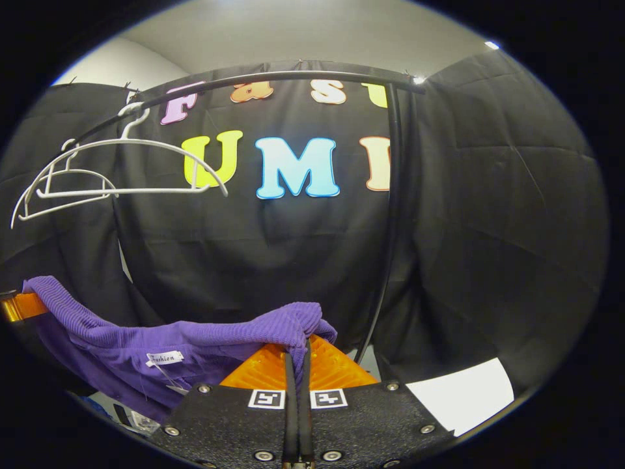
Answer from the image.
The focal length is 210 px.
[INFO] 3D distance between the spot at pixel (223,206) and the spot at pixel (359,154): 631 millimetres
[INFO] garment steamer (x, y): not found
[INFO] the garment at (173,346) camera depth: 128 millimetres
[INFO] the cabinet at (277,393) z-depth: can't see any cabinet
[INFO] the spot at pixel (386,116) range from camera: 829 millimetres
